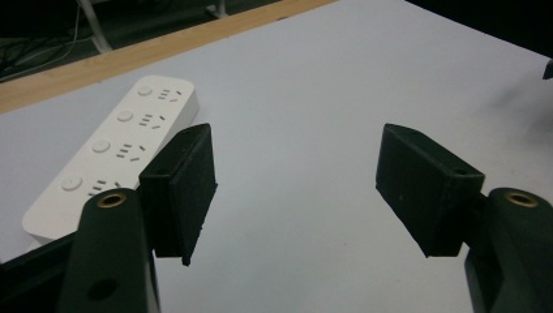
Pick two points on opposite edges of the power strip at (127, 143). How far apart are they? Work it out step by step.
True size ≈ 20.2 cm
Endpoints: (41, 243), (184, 79)
Apparent size = √((184 - 41)² + (243 - 79)²) = 218 px
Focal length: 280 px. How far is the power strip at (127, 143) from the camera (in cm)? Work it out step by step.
Depth = focal length × true size / apparent size = 280 × 20.2 / 218 = 25.9 cm
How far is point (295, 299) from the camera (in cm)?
21.6
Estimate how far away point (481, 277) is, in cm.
7.0
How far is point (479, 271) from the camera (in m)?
0.071
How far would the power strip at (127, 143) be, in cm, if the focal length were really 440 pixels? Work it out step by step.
Depth = focal length × true size / apparent size = 440 × 20.2 / 218 = 40.8 cm
